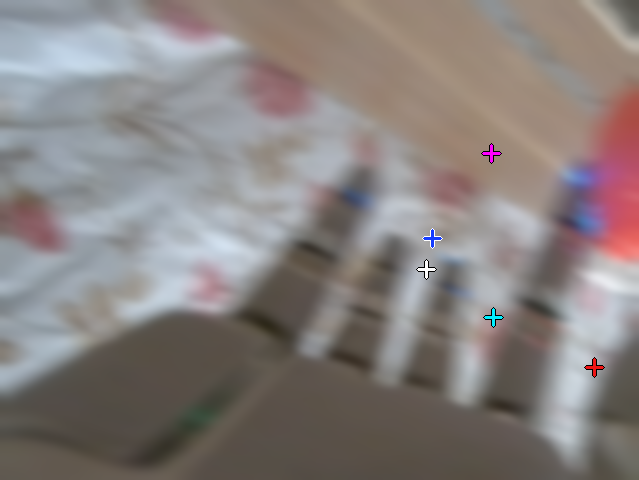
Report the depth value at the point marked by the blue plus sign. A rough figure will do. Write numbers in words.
Fifty-five centimetres
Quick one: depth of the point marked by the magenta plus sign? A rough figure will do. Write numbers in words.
Forty-seven centimetres
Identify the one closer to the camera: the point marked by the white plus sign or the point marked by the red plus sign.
The point marked by the white plus sign
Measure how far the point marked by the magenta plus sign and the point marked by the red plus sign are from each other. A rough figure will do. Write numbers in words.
Forty-six centimetres
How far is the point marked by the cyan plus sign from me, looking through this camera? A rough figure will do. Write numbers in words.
Fifty-nine centimetres
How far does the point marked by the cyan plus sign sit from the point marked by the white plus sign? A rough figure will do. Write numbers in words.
Twelve centimetres
